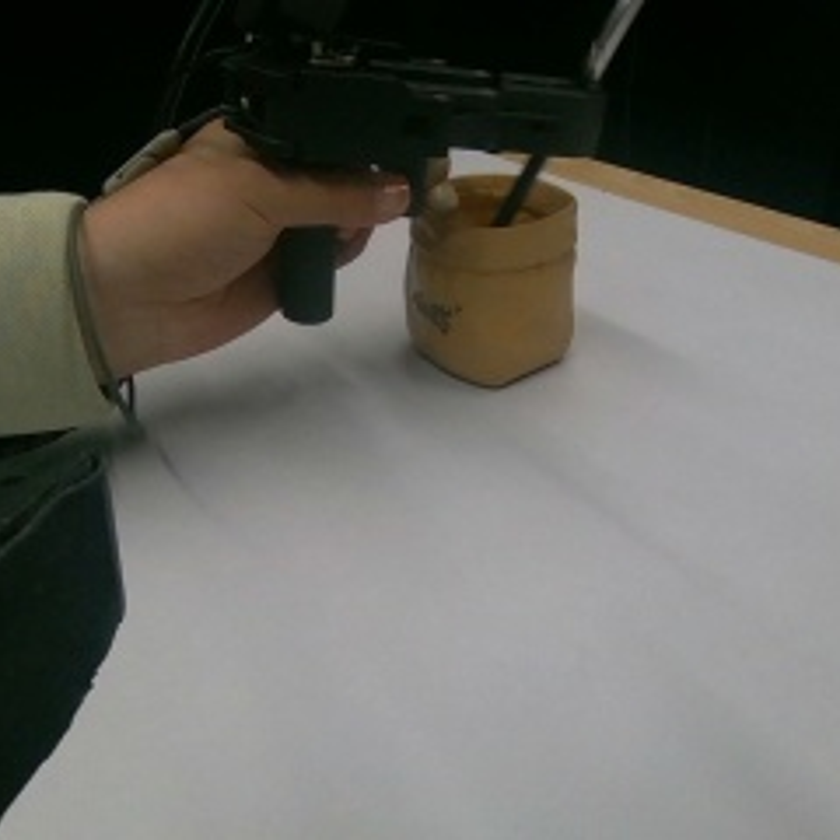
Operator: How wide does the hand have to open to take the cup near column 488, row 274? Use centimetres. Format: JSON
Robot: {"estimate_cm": 7.4}
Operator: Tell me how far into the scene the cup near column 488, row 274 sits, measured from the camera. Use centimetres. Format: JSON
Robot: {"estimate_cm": 32.2}
